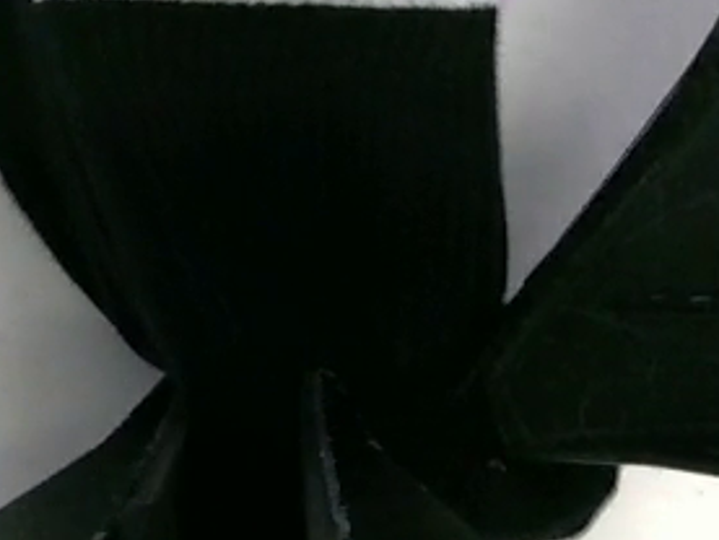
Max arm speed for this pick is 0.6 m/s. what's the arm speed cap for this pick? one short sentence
The arm speed is capped at 0.6 m/s.
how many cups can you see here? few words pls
No cups
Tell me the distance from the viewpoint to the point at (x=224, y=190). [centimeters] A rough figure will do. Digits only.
15
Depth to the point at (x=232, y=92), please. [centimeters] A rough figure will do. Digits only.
15
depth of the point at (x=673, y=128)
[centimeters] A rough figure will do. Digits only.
13
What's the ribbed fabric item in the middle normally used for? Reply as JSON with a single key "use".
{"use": "worn on the foot"}
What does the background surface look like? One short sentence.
It's a plain, pale grey-white surface.
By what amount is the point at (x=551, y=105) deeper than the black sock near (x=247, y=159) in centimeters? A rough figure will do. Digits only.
3
